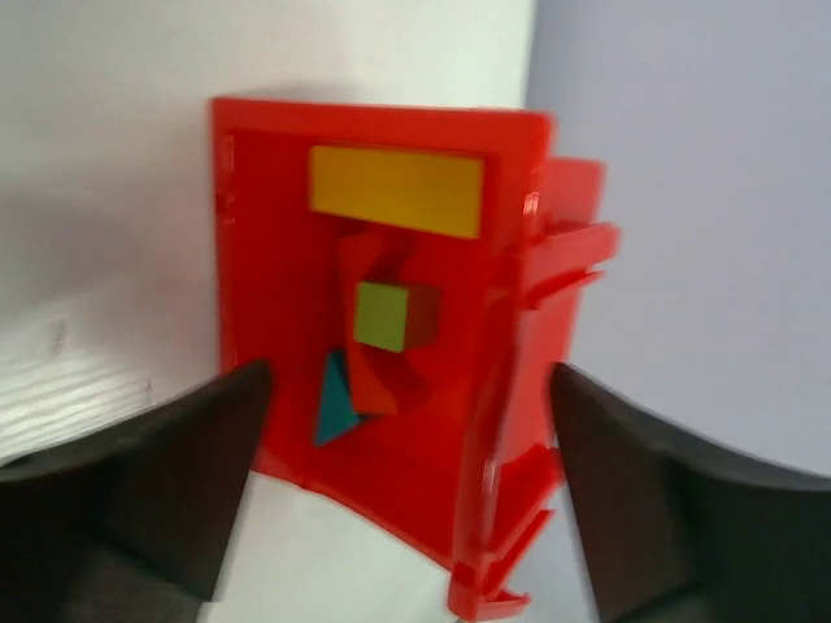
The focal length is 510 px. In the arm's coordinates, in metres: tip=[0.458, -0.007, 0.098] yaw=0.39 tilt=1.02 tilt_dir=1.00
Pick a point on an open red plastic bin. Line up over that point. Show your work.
Open red plastic bin: at (260, 260)
Where the gripper would land: (407, 373)
Offset right in the image ≈ 0.002 m
Offset up in the image ≈ 0.022 m
Image right, in the arm's axes = (cos(yaw), sin(yaw)) = (cos(0.39), sin(0.39)) = (0.925, 0.380)
Image up, in the arm's axes = (-sin(yaw), cos(yaw)) = (-0.380, 0.925)
Move = offset right × image right + offset up × image up = 0.002 × (0.925, 0.380) + 0.022 × (-0.380, 0.925) = (-0.007, 0.021) m
Target = tip + move = (0.458, -0.007) + (-0.007, 0.021) = (0.451, 0.014) m
Distance to move = √((-0.007)² + 0.021²) = 0.022 m
Lined up before moving (within 0.02 m)? 0.022 ≥ 0.02, so no
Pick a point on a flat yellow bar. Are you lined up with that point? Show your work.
Flat yellow bar: at (396, 191)
Where the gripper would land: (407, 373)
Offset right in the image ≈ 0.004 m
Offset up in the image ≈ 0.051 m
Image right, in the arm's axes = (cos(yaw), sin(yaw)) = (cos(0.39), sin(0.39)) = (0.925, 0.380)
Image up, in the arm's axes = (-sin(yaw), cos(yaw)) = (-0.380, 0.925)
Move = offset right × image right + offset up × image up = 0.004 × (0.925, 0.380) + 0.051 × (-0.380, 0.925) = (-0.016, 0.049) m
Target = tip + move = (0.458, -0.007) + (-0.016, 0.049) = (0.442, 0.042) m
Distance to move = √((-0.016)² + 0.049²) = 0.052 m
Lined up (within 0.02 m)? 0.052 ≥ 0.02, so no
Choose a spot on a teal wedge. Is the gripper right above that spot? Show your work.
Teal wedge: at (334, 405)
Where the gripper would land: (407, 373)
Offset right in the image ≈ 0.023 m (measured parallel to the ground, though from here the point appears left of the landing spot)
Offset up in the image ≈ -0.044 m
Image right, in the arm's axes = (cos(yaw), sin(yaw)) = (cos(0.39), sin(0.39)) = (0.925, 0.380)
Image up, in the arm's axes = (-sin(yaw), cos(yaw)) = (-0.380, 0.925)
Move = offset right × image right + offset up × image up = 0.023 × (0.925, 0.380) + (-0.044) × (-0.380, 0.925) = (0.038, -0.032) m
Target = tip + move = (0.458, -0.007) + (0.038, -0.032) = (0.496, -0.039) m
Distance to move = √(0.038² + (-0.032)²) = 0.050 m
Lined up (within 0.02 m)? 0.050 ≥ 0.02, so no
